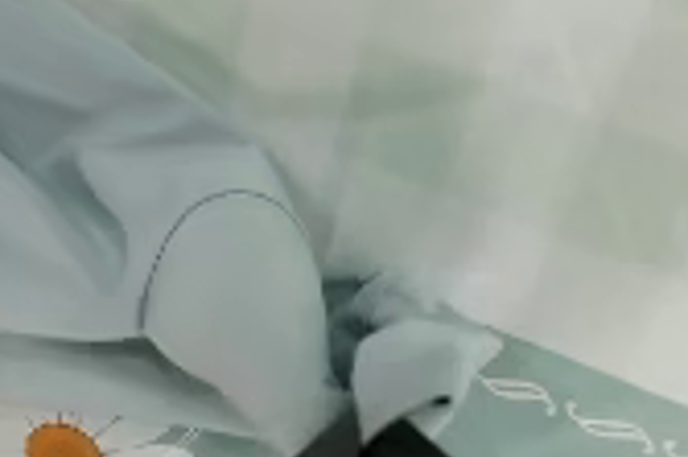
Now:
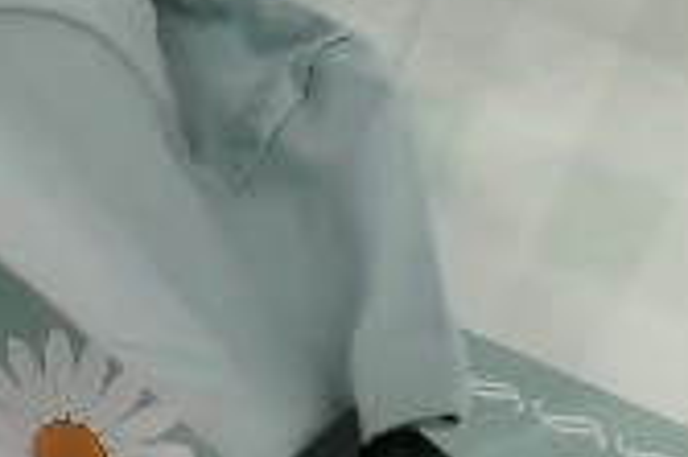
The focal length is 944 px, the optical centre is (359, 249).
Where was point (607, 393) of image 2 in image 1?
[654, 394]
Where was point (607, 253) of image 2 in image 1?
[649, 237]
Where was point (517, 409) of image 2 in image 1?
[548, 411]
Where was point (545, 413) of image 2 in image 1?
[581, 416]
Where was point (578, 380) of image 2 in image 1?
[619, 381]
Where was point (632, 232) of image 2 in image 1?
[679, 212]
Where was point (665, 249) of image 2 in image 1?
out of view
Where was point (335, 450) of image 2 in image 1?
on the gripper
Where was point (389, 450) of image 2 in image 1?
on the gripper
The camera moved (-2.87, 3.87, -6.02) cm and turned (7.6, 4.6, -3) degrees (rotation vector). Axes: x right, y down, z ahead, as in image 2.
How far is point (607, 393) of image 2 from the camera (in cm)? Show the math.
Same point in image 1: (654, 394)
Lens distortion: small
Corrected for the turn = (654, 394) rotated by (-7.6, -4.6, 3) degrees = (569, 535)
Disparity in y = 535 - 393 = 142 px
Pixels from centre = 535 - 249 = 286 px
Depth = (focal length * move down - pixels from centre * move ahead) / disparity = (944 * 3.87 - 286 * (-6.02)) / 142 = (3653.28 - (-1721.72)) / 142 = 5375 / 142 = 37.9 cm
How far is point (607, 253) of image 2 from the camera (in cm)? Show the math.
Same point in image 1: (649, 237)
Lens distortion: small
Corrected for the turn = (649, 237) rotated by (-7.6, -4.6, 3) degrees = (567, 375)
Disparity in y = 375 - 253 = 122 px
Pixels from centre = 375 - 249 = 126 px
Depth = (focal length * move down - pixels from centre * move ahead) / disparity = (944 * 3.87 - 126 * (-6.02)) / 122 = (3653.28 - (-758.52)) / 122 = 4411.8 / 122 = 36.2 cm
